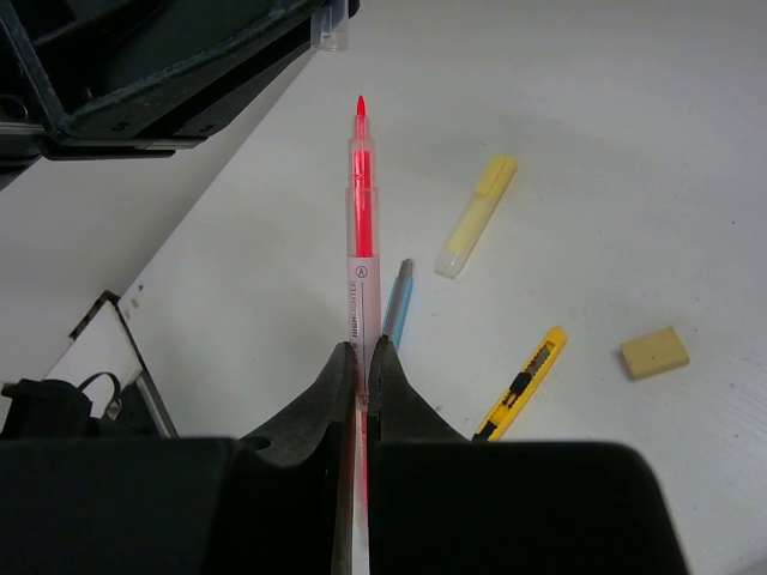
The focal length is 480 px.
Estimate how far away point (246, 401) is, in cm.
47.0
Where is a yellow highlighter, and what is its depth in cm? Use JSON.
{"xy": [501, 168], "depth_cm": 40.5}
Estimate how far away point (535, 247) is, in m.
0.370
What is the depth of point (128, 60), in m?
0.130
